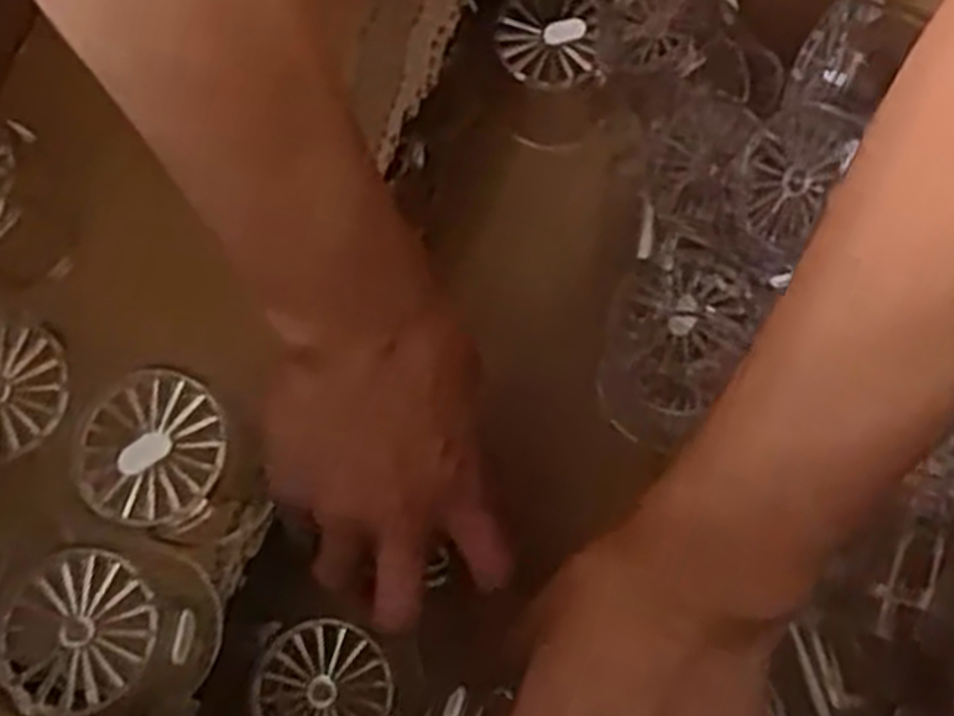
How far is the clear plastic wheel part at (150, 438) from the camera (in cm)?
37.6
